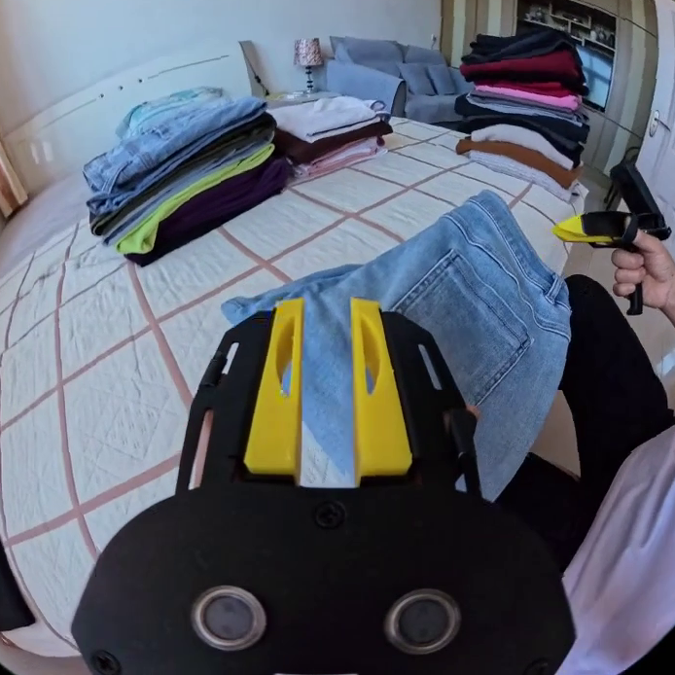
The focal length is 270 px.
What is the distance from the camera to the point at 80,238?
1.858 ft

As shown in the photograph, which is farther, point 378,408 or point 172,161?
point 172,161

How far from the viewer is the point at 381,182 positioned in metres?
0.63

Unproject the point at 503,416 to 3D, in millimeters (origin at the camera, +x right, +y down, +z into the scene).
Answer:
(188, 93, 274)

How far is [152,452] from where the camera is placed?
0.27 metres

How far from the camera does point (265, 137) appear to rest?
1.669 feet

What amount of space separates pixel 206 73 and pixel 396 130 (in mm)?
1881

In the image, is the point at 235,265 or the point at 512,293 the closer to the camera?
the point at 512,293

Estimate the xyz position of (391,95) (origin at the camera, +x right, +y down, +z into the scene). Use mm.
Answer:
(486, -1947, 1648)

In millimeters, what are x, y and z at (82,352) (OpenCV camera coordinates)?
(-446, 41, 350)

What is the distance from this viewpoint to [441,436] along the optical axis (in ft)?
0.24

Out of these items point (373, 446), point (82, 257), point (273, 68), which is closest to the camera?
point (373, 446)

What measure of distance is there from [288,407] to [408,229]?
19.79 inches

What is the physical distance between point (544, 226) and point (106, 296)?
1013mm

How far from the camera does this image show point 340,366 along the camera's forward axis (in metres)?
0.30

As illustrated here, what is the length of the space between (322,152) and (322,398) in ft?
2.08

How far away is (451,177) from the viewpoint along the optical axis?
2.146 feet

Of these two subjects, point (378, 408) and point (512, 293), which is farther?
point (512, 293)

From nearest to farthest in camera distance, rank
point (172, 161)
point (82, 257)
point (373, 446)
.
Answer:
1. point (373, 446)
2. point (172, 161)
3. point (82, 257)

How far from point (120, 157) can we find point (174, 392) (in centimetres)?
50.2

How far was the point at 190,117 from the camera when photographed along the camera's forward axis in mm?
403

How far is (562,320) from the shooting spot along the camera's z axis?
31.5cm

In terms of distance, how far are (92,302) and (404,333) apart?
61.2 cm
